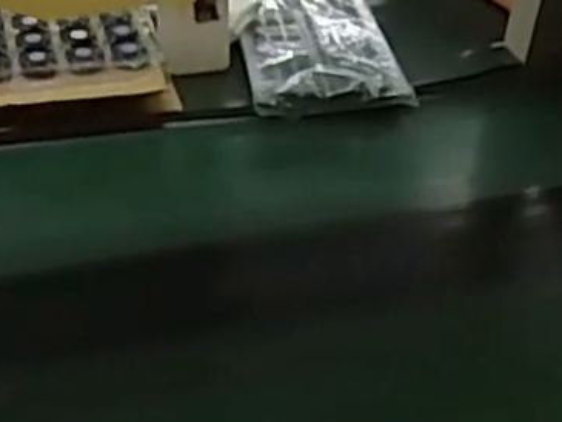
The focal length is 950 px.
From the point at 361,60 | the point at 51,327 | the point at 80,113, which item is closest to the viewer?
the point at 51,327

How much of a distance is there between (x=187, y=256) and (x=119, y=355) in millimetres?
92

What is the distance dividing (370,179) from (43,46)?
0.299 m

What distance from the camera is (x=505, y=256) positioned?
88.1cm

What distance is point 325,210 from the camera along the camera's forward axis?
31.32 inches

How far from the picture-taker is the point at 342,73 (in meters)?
0.830

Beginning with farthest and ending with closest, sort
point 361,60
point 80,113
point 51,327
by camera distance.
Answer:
point 361,60 > point 80,113 > point 51,327

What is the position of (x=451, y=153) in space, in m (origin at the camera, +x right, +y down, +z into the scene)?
(0.159, -0.053, 0.881)

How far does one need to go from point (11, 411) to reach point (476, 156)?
48.4cm

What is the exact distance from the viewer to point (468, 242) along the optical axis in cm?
86.4

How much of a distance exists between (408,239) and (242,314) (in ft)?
0.603

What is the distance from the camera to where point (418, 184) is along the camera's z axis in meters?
0.852

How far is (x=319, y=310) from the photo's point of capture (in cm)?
78.0

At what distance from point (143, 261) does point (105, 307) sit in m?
0.046

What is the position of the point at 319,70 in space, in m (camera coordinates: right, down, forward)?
(0.033, -0.122, 0.828)

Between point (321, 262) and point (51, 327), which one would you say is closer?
point (51, 327)

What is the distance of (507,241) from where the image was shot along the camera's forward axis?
0.883m

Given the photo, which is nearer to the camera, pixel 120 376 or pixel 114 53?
pixel 120 376

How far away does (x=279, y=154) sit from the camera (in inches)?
31.41

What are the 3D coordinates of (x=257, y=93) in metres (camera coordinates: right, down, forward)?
(-0.019, -0.098, 0.797)

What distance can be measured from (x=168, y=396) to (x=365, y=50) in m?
0.369

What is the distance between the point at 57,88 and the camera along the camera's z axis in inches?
30.39

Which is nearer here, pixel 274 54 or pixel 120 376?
pixel 120 376
